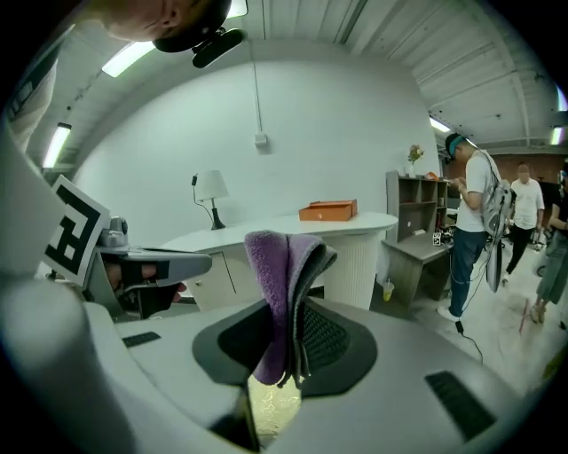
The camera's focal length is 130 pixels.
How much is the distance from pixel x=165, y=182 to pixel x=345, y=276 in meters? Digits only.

1.457

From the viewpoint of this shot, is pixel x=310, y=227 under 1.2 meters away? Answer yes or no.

Yes

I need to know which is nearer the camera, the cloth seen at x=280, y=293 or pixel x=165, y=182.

cloth seen at x=280, y=293

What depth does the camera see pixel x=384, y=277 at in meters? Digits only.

1.115

